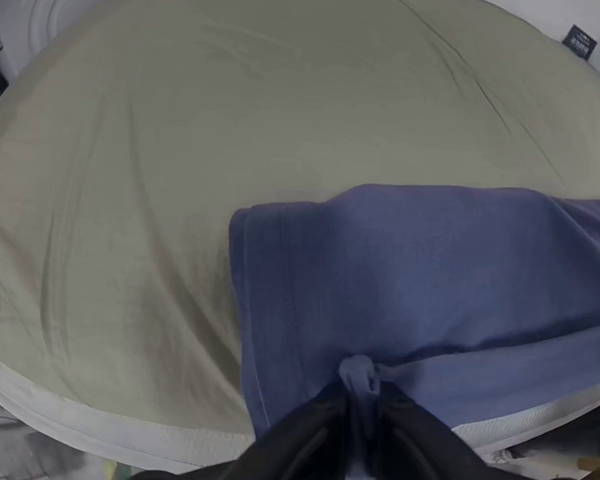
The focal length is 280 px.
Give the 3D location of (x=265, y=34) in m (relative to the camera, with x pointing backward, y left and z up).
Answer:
(-0.278, 0.055, 0.244)

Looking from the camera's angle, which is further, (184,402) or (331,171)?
(331,171)

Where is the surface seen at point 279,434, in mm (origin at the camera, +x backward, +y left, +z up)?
(-68, 9, -56)

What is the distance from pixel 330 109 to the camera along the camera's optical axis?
0.708 feet

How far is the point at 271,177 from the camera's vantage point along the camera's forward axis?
18.5 centimetres

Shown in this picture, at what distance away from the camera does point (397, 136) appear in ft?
0.67

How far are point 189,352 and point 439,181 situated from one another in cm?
20.1

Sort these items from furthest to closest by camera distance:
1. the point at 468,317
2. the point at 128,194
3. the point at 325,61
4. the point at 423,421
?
the point at 325,61
the point at 128,194
the point at 468,317
the point at 423,421

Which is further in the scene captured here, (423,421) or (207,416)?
(207,416)

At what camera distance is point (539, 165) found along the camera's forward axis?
0.20 metres

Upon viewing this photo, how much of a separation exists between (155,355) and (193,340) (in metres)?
0.03

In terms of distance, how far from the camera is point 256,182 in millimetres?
183

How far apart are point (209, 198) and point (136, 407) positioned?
13.5 cm

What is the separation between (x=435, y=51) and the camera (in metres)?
0.28

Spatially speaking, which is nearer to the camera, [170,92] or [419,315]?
[419,315]

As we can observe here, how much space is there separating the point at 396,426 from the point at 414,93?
27.2 cm

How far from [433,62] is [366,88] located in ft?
0.41

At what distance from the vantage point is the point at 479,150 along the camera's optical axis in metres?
0.20

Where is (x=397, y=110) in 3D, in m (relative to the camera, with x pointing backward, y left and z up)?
(-0.219, -0.079, 0.116)

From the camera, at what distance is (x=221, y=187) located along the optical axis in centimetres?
18.2

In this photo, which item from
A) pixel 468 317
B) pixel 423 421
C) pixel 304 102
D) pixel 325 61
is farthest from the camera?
pixel 325 61

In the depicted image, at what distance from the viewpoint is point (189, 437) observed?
0.409 feet

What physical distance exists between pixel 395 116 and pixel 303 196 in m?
0.12
